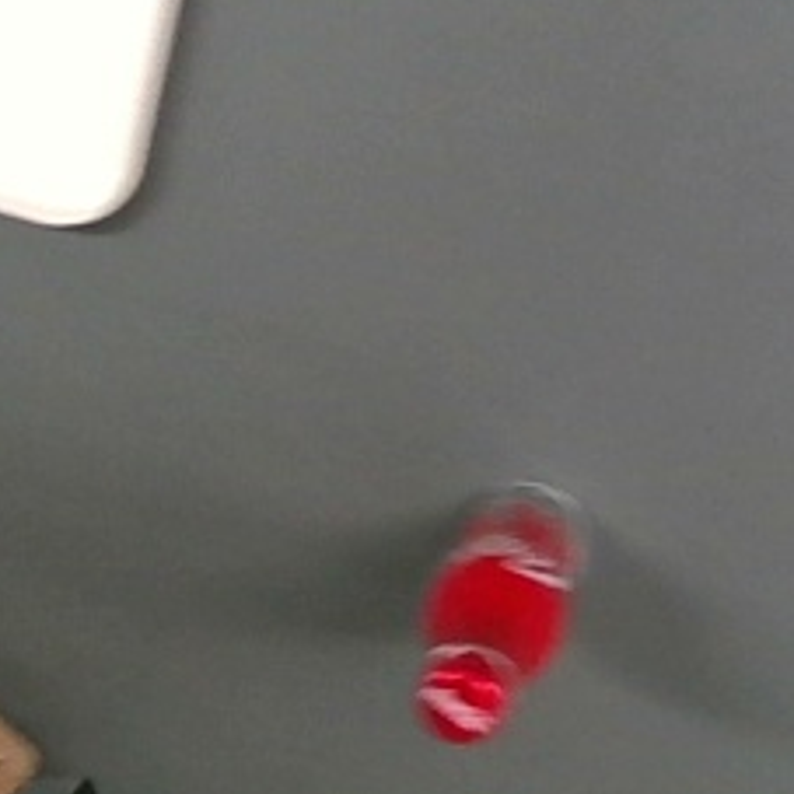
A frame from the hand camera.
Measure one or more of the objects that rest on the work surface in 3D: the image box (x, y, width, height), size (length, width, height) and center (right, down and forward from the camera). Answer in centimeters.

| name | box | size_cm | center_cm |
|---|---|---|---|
| red soda bottle | [416, 483, 168, 262] | [5.0, 4.1, 19.3] | [4.4, 7.1, 53.3] |

